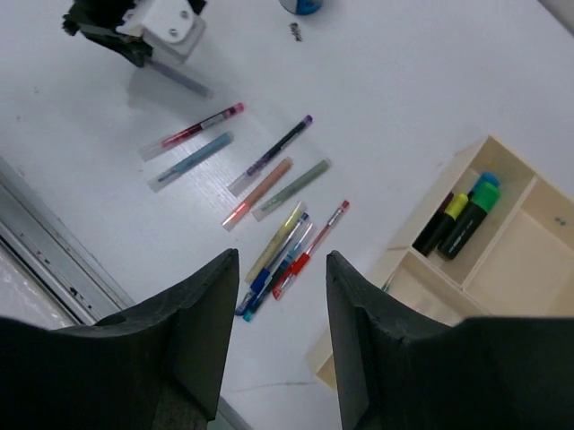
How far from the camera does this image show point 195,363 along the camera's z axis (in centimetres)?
8.9

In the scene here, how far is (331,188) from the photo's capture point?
45.0 cm

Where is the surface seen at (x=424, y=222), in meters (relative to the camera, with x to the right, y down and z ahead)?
(0.141, 0.011, 0.382)

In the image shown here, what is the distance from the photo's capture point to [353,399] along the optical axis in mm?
82

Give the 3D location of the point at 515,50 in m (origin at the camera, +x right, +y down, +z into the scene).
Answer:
(0.318, -0.234, 0.501)

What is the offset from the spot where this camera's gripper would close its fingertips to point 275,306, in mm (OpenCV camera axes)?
(-17, 95, 276)

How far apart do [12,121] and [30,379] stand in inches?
20.26

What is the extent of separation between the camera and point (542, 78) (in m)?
0.500

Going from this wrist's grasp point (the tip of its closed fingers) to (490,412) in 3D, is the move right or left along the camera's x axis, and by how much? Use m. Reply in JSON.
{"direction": "right", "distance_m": 0.024}

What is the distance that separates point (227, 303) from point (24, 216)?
1.351 feet

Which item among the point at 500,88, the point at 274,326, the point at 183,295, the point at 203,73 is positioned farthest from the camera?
the point at 500,88

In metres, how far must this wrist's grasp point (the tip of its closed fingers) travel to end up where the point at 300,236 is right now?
0.287

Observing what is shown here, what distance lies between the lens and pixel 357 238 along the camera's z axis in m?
0.445

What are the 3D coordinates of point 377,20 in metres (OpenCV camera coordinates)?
(0.115, -0.268, 0.487)

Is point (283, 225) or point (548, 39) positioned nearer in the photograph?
point (283, 225)

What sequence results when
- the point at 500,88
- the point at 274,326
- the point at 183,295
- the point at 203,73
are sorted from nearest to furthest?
the point at 183,295, the point at 274,326, the point at 203,73, the point at 500,88

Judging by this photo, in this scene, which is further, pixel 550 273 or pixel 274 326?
pixel 550 273

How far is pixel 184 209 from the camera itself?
16.91 inches

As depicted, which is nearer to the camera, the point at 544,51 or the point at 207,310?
the point at 207,310

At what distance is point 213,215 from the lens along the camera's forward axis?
1.416 feet

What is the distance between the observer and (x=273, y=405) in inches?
16.24

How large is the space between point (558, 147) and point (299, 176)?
0.370 meters

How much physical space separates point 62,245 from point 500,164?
53.5 centimetres

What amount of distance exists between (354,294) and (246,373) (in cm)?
36.7

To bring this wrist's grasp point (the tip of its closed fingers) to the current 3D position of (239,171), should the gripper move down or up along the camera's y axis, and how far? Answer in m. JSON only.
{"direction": "up", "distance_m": 0.070}

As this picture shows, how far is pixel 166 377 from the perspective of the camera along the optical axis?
0.228 feet
